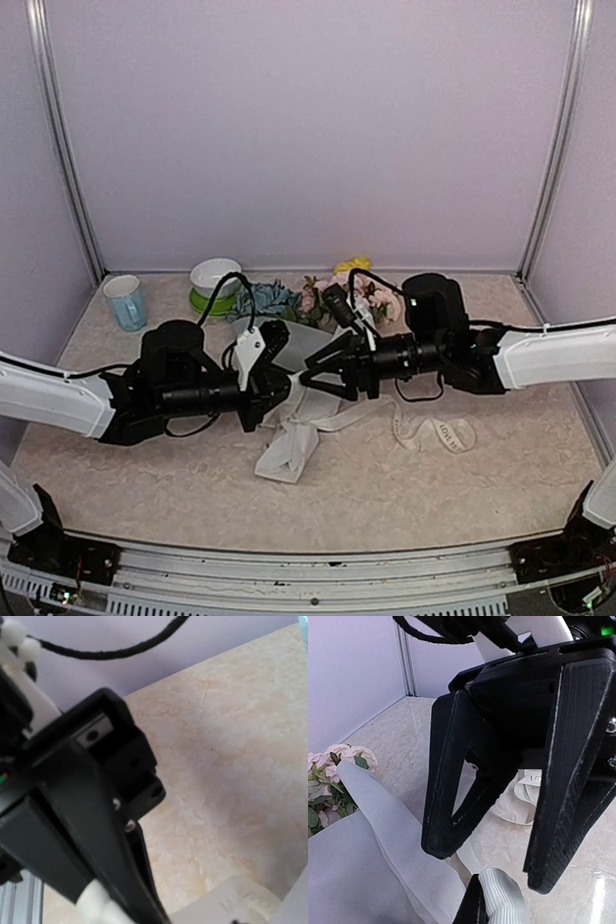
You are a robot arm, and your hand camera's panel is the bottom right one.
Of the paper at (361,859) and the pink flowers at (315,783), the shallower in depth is the paper.
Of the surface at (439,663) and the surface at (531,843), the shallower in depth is the surface at (531,843).
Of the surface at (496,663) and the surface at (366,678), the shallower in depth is the surface at (496,663).
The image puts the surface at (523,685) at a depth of 8.5 centimetres.
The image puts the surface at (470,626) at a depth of 7.4 centimetres.
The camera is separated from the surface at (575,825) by 7.4 centimetres.
